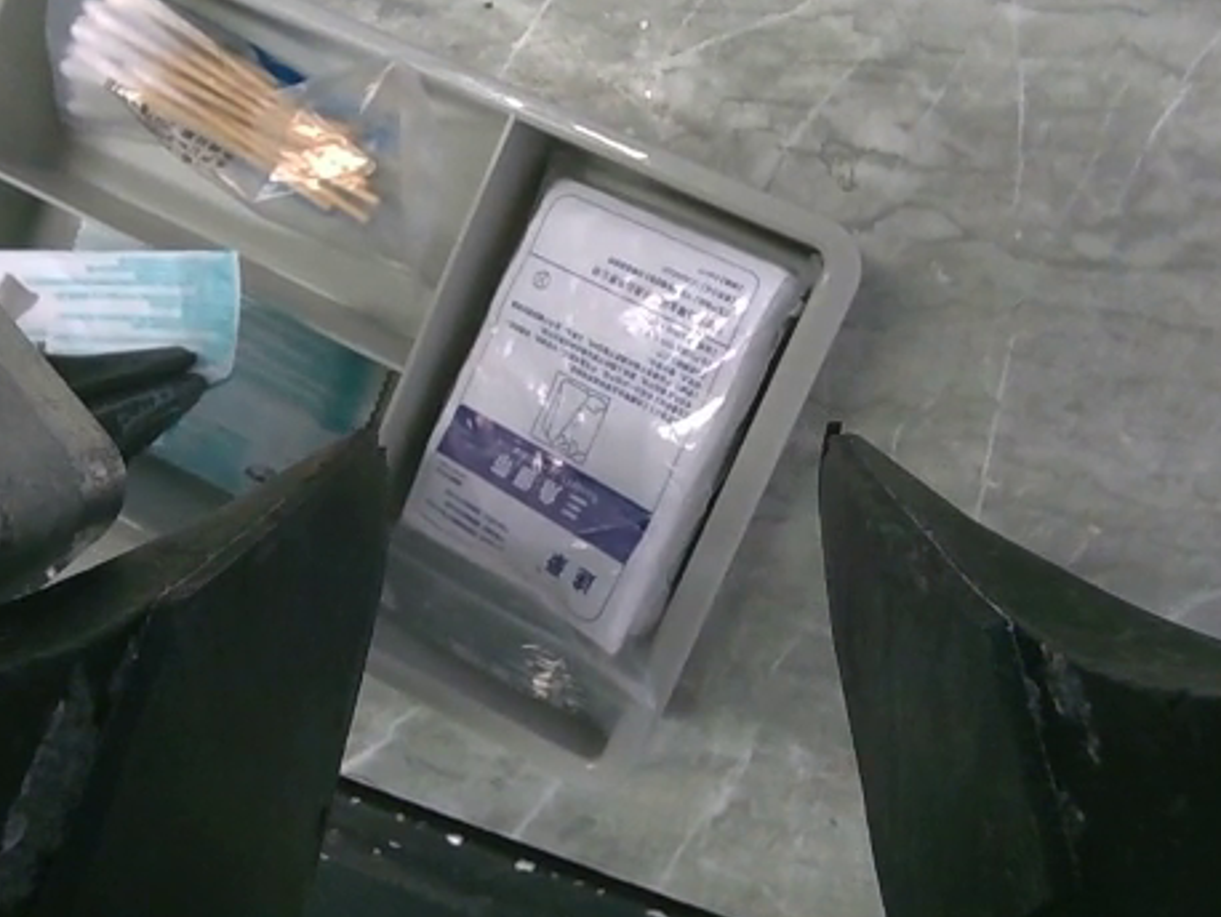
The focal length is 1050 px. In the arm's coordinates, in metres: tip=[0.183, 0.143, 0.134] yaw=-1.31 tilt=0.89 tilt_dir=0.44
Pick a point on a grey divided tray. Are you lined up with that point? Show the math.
Grey divided tray: pixel (6, 179)
Going straight down, the gripper lands at: (702, 401)
Offset right in the image ≈ -0.183 m
Offset up in the image ≈ 0.054 m
Image right, in the arm's axes = (cos(yaw), sin(yaw)) = (cos(-1.31), sin(-1.31)) = (0.258, -0.966)
Image up, in the arm's axes = (-sin(yaw), cos(yaw)) = (0.966, 0.258)
Move = offset right · image right + offset up · image up = -0.183 · (0.258, -0.966) + 0.054 · (0.966, 0.258) = (0.005, 0.191) m
Target = tip + move = (0.183, 0.143) + (0.005, 0.191) = (0.188, 0.334) m
Length of the move = √(0.005² + 0.191²) = 0.191 m
Lined up (within 0.02 m)? 0.191 ≥ 0.02, so no
